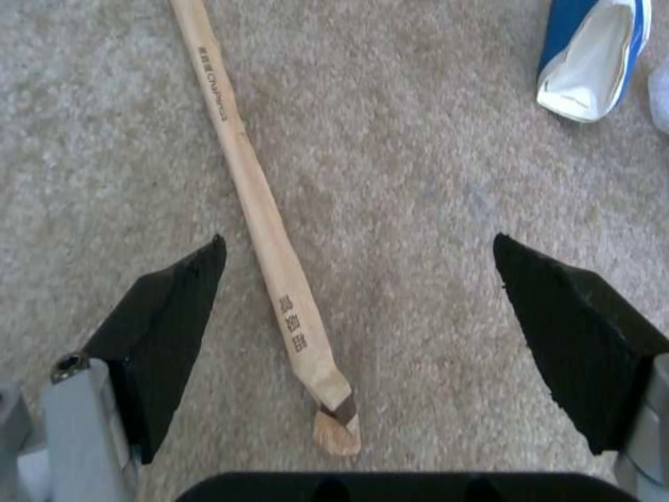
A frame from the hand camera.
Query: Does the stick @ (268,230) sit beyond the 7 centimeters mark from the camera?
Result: yes
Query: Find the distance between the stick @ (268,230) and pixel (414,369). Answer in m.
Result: 0.094 meters
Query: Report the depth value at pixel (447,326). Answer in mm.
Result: 191 millimeters
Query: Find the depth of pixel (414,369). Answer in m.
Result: 0.180 meters
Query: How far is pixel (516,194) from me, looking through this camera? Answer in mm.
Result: 234 millimeters
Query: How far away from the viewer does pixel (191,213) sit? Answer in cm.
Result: 17.0 centimeters
